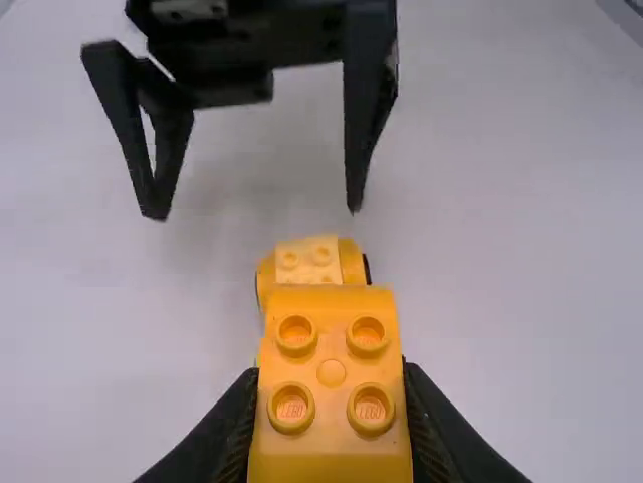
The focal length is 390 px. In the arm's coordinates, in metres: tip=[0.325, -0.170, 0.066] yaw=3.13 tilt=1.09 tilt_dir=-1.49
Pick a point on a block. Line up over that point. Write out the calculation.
Block: at (330, 378)
Where the gripper would land: (332, 387)
Error right in the image ≈ 0.002 m
Error up in the image ≈ -0.002 m
Image right, in the arm's axes = (cos(yaw), sin(yaw)) = (cos(3.13), sin(3.13)) = (-1.000, 0.012)
Image up, in the arm's axes = (-sin(yaw), cos(yaw)) = (-0.012, -1.000)
Move = error right × image right + error up × image up = 0.002 × (-1.000, 0.012) + (-0.002) × (-0.012, -1.000) = (-0.002, 0.002) m
New position = tip + move = (0.325, -0.170) + (-0.002, 0.002) = (0.323, -0.168) m
Length of the move = √((-0.002)² + 0.002²) = 0.003 m
Already lined up (within 0.02 m)? 0.003 < 0.02, so yes
